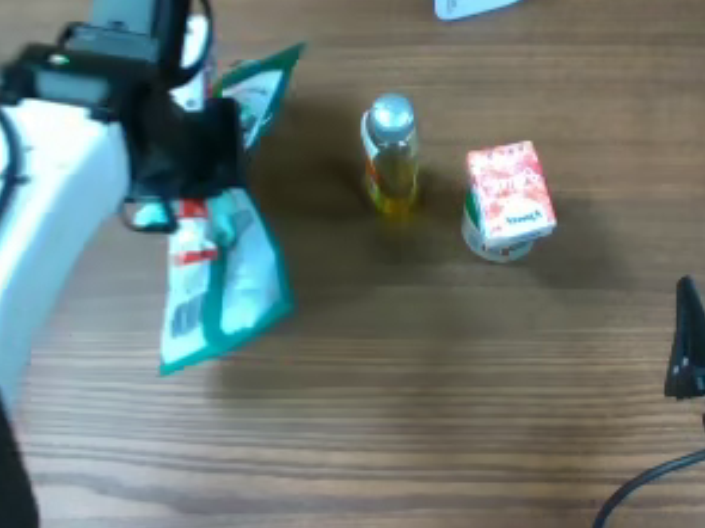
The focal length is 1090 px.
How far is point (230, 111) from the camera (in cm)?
74.7
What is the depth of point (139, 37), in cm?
63.0
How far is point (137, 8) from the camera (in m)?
0.630
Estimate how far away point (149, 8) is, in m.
0.630
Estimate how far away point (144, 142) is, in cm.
58.8
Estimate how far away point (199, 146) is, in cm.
73.5
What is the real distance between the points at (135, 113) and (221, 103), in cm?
17.3
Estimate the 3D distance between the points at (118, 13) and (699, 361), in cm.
41.1
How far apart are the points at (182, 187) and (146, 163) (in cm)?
8.3
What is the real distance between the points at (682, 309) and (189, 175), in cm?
34.5
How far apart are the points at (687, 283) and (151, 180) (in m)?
0.360
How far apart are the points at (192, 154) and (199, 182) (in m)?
0.030
